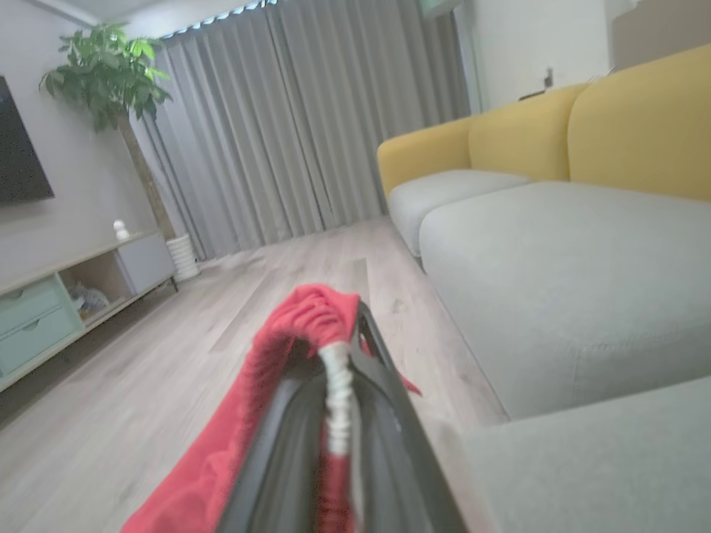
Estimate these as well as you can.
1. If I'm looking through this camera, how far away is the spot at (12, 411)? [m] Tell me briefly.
The spot at (12, 411) has a depth from the camera of 1.422 m.
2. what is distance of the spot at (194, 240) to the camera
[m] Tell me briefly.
The camera is separated from the spot at (194, 240) by 3.610 m.
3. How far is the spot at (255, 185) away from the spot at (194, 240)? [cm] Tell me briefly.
The distance from the spot at (255, 185) to the spot at (194, 240) is 86.1 cm.
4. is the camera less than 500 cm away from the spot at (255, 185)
yes
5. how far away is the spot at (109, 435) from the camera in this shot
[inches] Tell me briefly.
Looking through the camera, the spot at (109, 435) is about 43.6 in away.
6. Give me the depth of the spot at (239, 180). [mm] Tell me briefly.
From the lens, the spot at (239, 180) is about 3479 mm away.
